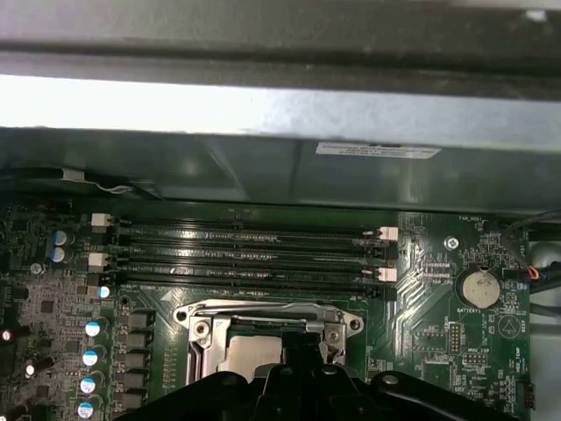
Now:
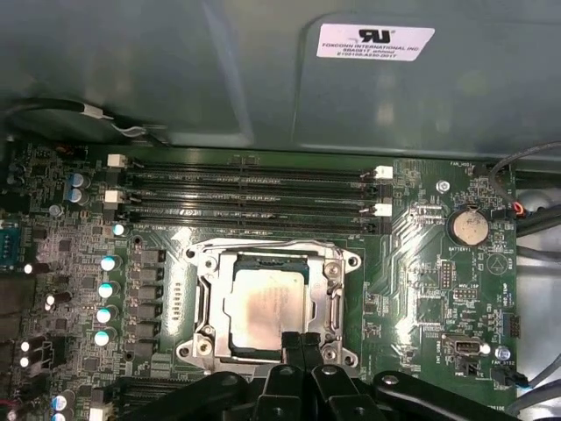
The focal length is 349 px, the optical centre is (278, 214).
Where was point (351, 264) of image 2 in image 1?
[353, 327]
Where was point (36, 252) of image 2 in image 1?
[16, 313]
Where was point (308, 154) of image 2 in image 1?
[307, 209]
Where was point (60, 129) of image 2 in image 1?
[41, 187]
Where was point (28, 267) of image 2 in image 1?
[6, 333]
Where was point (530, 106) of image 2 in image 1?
[553, 186]
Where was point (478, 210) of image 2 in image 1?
[489, 271]
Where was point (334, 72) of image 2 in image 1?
[335, 161]
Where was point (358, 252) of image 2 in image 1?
[361, 313]
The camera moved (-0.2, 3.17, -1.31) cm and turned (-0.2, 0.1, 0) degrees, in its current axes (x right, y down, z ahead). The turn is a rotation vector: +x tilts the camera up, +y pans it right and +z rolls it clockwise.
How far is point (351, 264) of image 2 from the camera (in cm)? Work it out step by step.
Match in image 1: (353, 327)
Lens distortion: small
With the camera's turn undone = (353, 327) rotated by (0.2, -0.1, 0) degrees = (352, 326)
Parallax in y = 326 - 264 = 62 px
Pixels from centre = 326 - 214 = 112 px
Depth = (focal length * move down - pixels from centre * move ahead) / parallax = (349 * 3.17 - 112 * (-1.31)) / 62 = (1106.33 - (-146.72)) / 62 = 1253.05 / 62 = 20.2 cm
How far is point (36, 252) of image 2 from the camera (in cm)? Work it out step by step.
Match in image 1: (16, 313)
Lens distortion: small
With the camera's turn undone = (16, 313) rotated by (0.2, -0.1, 0) degrees = (15, 312)
Parallax in y = 312 - 252 = 60 px
Pixels from centre = 312 - 214 = 98 px
Depth = (focal length * move down - pixels from centre * move ahead) / parallax = (349 * 3.17 - 98 * (-1.31)) / 60 = (1106.33 - (-128.38)) / 60 = 1234.71 / 60 = 20.6 cm
